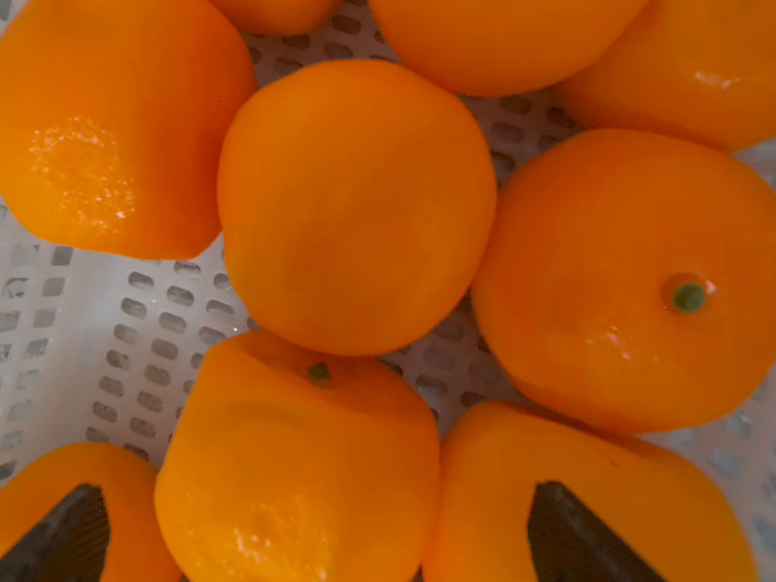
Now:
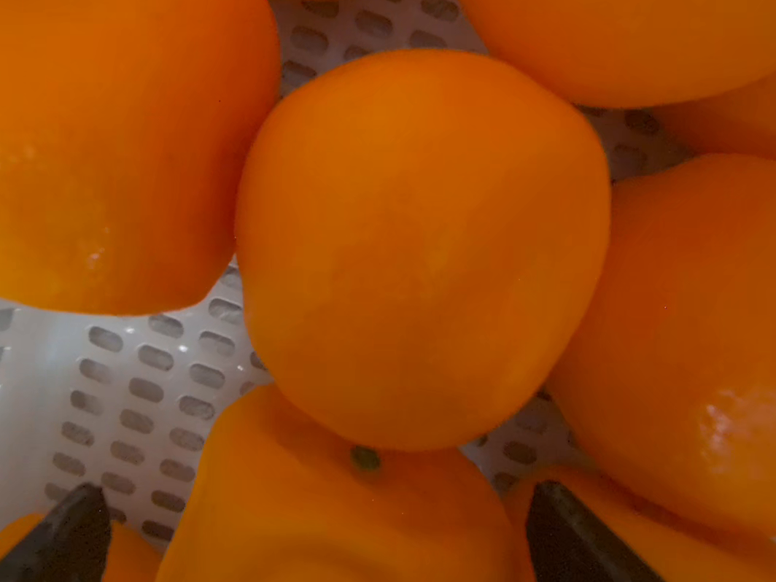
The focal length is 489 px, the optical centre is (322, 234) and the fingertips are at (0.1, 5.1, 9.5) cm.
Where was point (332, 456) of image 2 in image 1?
[293, 368]
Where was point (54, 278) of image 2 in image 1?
[87, 223]
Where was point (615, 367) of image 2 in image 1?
[506, 293]
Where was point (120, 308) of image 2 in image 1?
[134, 249]
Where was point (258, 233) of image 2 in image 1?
[228, 194]
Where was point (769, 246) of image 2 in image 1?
[609, 188]
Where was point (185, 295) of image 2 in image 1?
[182, 244]
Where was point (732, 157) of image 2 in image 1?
[604, 131]
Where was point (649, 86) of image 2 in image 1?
[505, 76]
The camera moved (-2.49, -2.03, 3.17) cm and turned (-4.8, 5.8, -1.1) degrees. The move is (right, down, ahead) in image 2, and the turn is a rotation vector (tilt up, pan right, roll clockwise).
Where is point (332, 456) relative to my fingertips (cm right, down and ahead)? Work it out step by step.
Same point in image 1: (293, 368)
Lens distortion: small
Corrected for the turn = (293, 368) rotated by (4.8, -5.8, 1.1) degrees = (242, 325)
Parallax in y = 325 - 456 = -131 px
Pixels from centre = 325 - 234 = 91 px
Depth = (focal length × move down - pixels from centre × move ahead) / parallax = (489 × (-2.03) - 91 × 3.17) / (-131) = (-992.67 - 288.47) / (-131) = -1281.14 / (-131) = 9.8 cm
Right of the camera ≈ 0.2 cm
Down from the camera ≈ 4.2 cm
Offset = (right, down, depth) - fingertips = (0.2, 4.2, 9.8) - (0.1, 5.1, 9.5) = (0.1, -0.9, 0.3) cm
Is that point where the fingertips would close? maybe
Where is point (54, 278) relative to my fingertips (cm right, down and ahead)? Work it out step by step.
Same point in image 1: (87, 223)
Lens distortion: small
Corrected for the turn = (87, 223) rotated by (4.8, -5.8, 1.1) degrees = (22, 175)
Parallax in y = 175 - 278 = -103 px
Pixels from centre = 175 - 234 = -59 px
Depth = (focal length × move down - pixels from centre × move ahead) / parallax = (489 × (-2.03) - (-59) × 3.17) / (-103) = (-992.67 - (-187.03)) / (-103) = -805.64 / (-103) = 7.8 cm
Right of the camera = (x - centre x) × depth / focal length = (54 - 322) × 7.8 / 489 = -4.3 cm
Down from the camera = (y - centre y) × depth / focal length = (278 - 234) × 7.8 / 489 = 0.7 cm
Offset = (right, down, depth) - fingertips = (-4.3, 0.7, 7.8) - (0.1, 5.1, 9.5) = (-4.4, -4.4, -1.7) cm
Is that point where the fingertips would close? no
